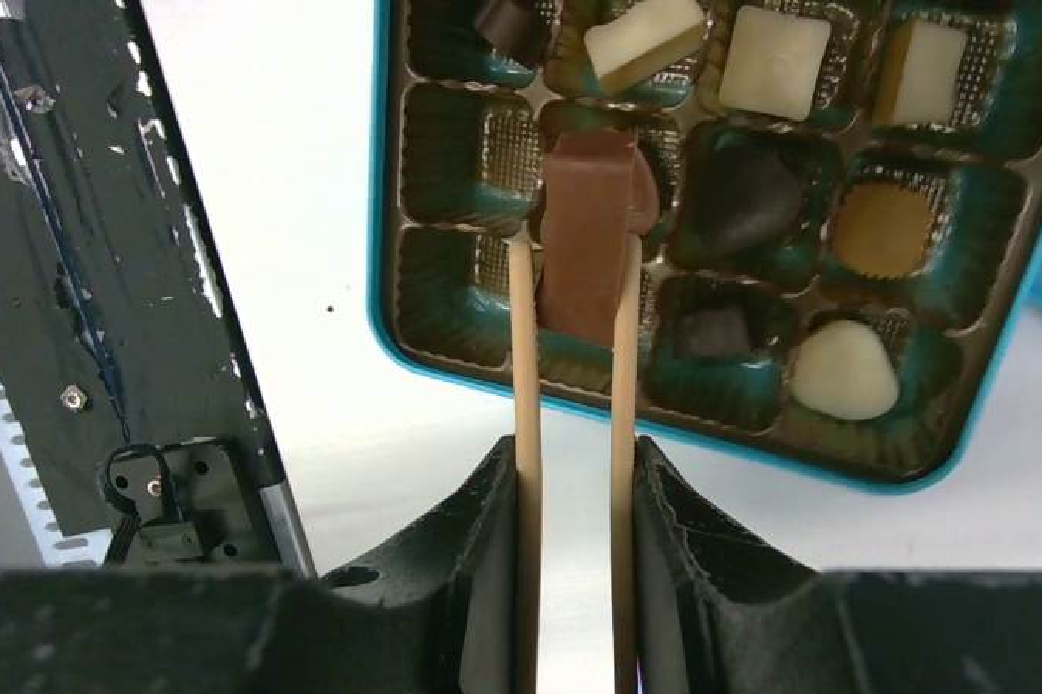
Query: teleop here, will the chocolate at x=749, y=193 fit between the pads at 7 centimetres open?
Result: Yes.
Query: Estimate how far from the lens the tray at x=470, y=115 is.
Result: It's 20.3 centimetres away.
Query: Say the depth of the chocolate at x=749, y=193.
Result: Depth: 20.0 centimetres.
